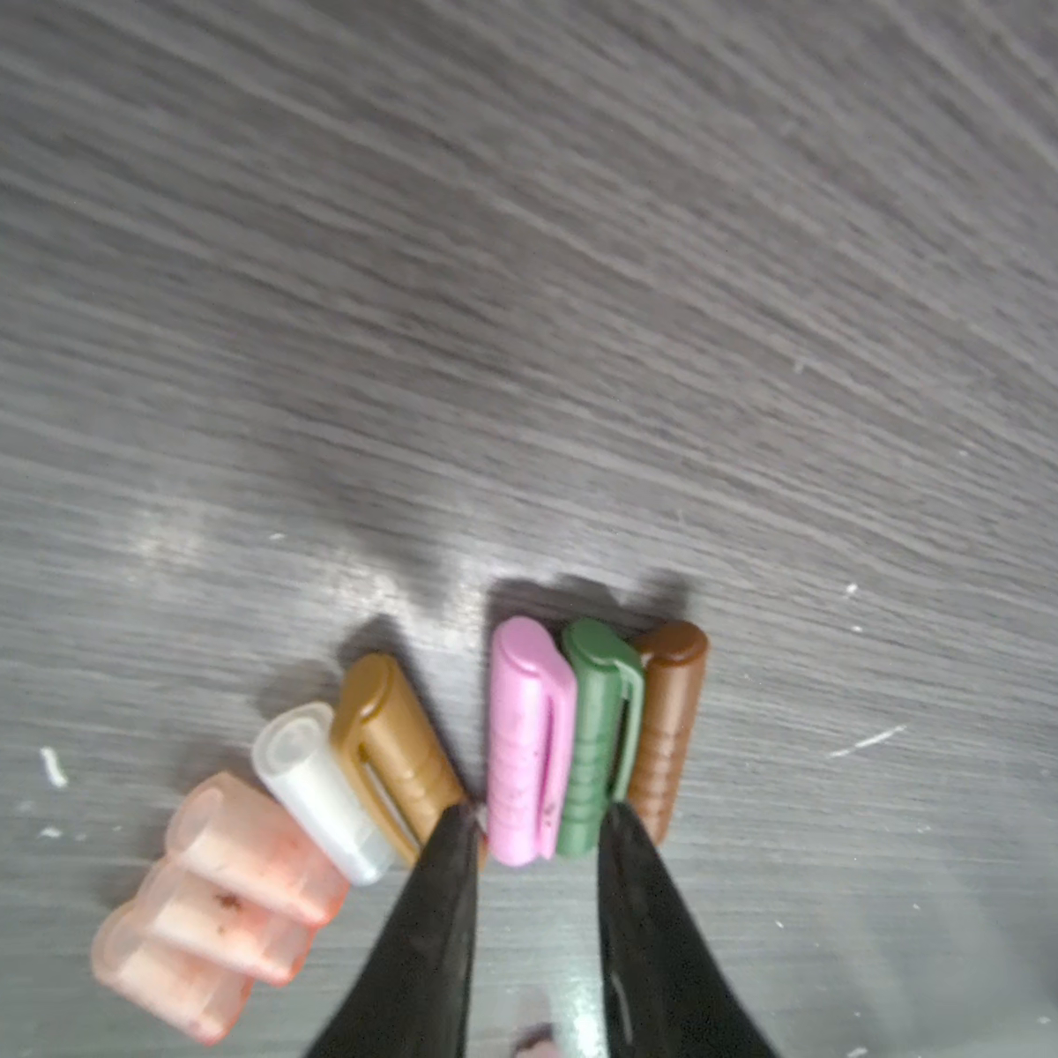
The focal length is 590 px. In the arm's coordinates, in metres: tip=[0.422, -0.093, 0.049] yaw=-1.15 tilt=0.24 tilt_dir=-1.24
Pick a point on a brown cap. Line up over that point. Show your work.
Brown cap: at (669, 724)
Where the gripper would land: (501, 734)
Offset right in the picture ≈ 0.035 m
Offset up in the picture ≈ -0.005 m
Picture right, in the arm's axes = (cos(yaw), sin(yaw)) = (cos(-1.15), sin(-1.15)) = (0.408, -0.913)
Picture up, in the arm's axes = (-sin(yaw), cos(yaw)) = (0.913, 0.408)
Move = offset right × picture right + offset up × picture up = 0.035 × (0.408, -0.913) + (-0.005) × (0.913, 0.408) = (0.010, -0.034) m
New position = tip + move = (0.422, -0.093) + (0.010, -0.034) = (0.432, -0.127) m
Length of the move = √(0.010² + (-0.034)²) = 0.035 m
Already lined up (within 0.02 m)? 0.035 ≥ 0.02, so no
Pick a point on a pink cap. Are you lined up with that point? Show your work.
Pink cap: at (524, 742)
Where the gripper would land: (501, 734)
Offset right in the picture ≈ 0.005 m
Offset up in the picture ≈ -0.002 m
Picture right, in the arm's axes = (cos(yaw), sin(yaw)) = (cos(-1.15), sin(-1.15)) = (0.408, -0.913)
Picture up, in the arm's axes = (-sin(yaw), cos(yaw)) = (0.913, 0.408)
Move = offset right × picture right + offset up × picture up = 0.005 × (0.408, -0.913) + (-0.002) × (0.913, 0.408) = (0.000, -0.005) m
New position = tip + move = (0.422, -0.093) + (0.000, -0.005) = (0.422, -0.098) m
Length of the move = √(0.000² + (-0.005)²) = 0.005 m
Lined up (within 0.02 m)? 0.005 < 0.02, so yes
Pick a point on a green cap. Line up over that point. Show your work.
Green cap: at (595, 732)
Where the gripper would land: (501, 734)
Offset right in the picture ≈ 0.019 m
Offset up in the picture ≈ -0.003 m
Picture right, in the arm's axes = (cos(yaw), sin(yaw)) = (cos(-1.15), sin(-1.15)) = (0.408, -0.913)
Picture up, in the arm's axes = (-sin(yaw), cos(yaw)) = (0.913, 0.408)
Move = offset right × picture right + offset up × picture up = 0.019 × (0.408, -0.913) + (-0.003) × (0.913, 0.408) = (0.005, -0.019) m
New position = tip + move = (0.422, -0.093) + (0.005, -0.019) = (0.427, -0.112) m
Length of the move = √(0.005² + (-0.019)²) = 0.01965 m
Already lined up (within 0.02 m)? 0.01965 < 0.02, so yes
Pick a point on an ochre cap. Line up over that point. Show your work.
Ochre cap: at (391, 742)
Where the gripper would land: (501, 734)
Offset right in the picture ≈ -0.020 m
Offset up in the picture ≈ 0.004 m
Picture right, in the arm's axes = (cos(yaw), sin(yaw)) = (cos(-1.15), sin(-1.15)) = (0.408, -0.913)
Picture up, in the arm's axes = (-sin(yaw), cos(yaw)) = (0.913, 0.408)
Move = offset right × picture right + offset up × picture up = -0.020 × (0.408, -0.913) + 0.004 × (0.913, 0.408) = (-0.005, 0.020) m
New position = tip + move = (0.422, -0.093) + (-0.005, 0.020) = (0.417, -0.073) m
Length of the move = √((-0.005)² + 0.020²) = 0.021 m
Already lined up (within 0.02 m)? 0.021 ≥ 0.02, so no
